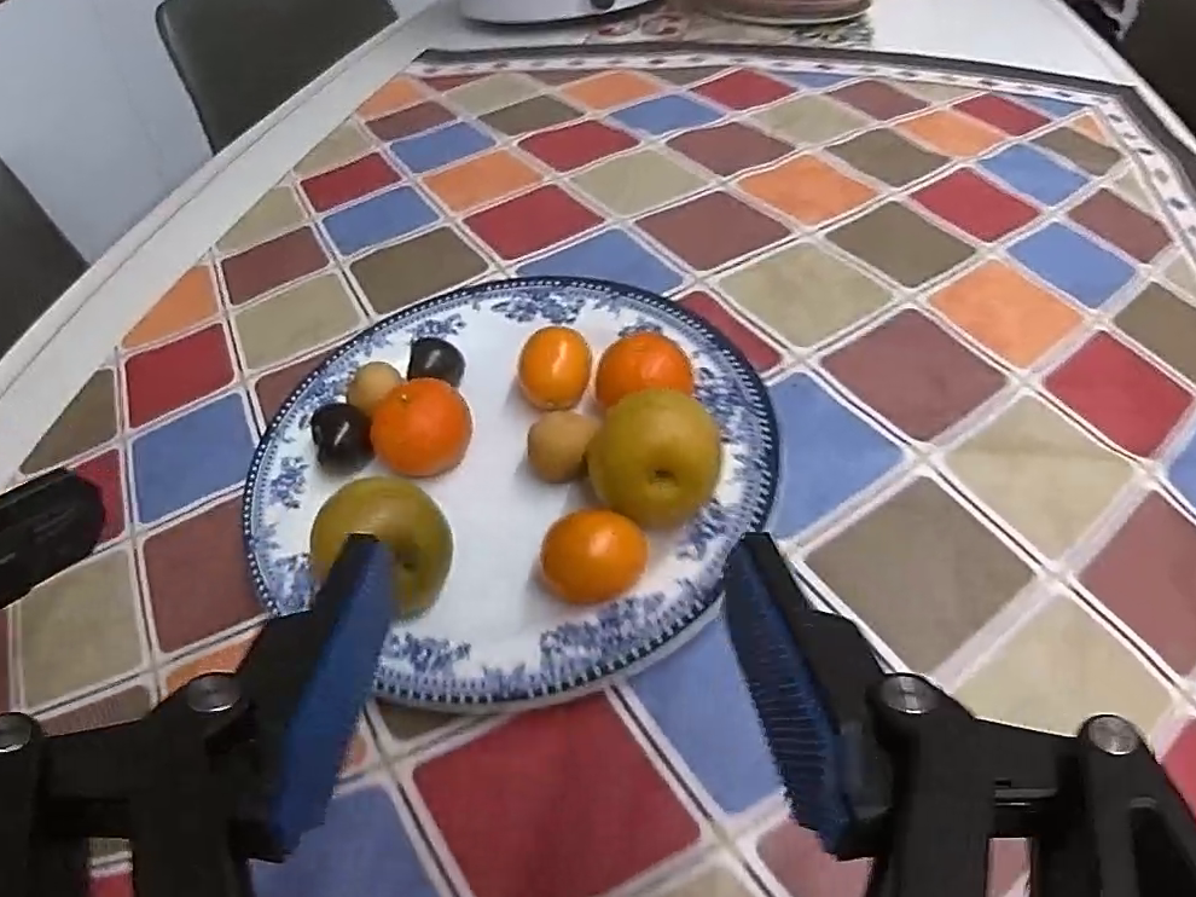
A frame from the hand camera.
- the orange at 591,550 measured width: 3.5 centimeters
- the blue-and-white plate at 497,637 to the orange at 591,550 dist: 4.4 centimeters
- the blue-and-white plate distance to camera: 23.3 centimeters
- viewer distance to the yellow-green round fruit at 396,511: 23.4 centimeters
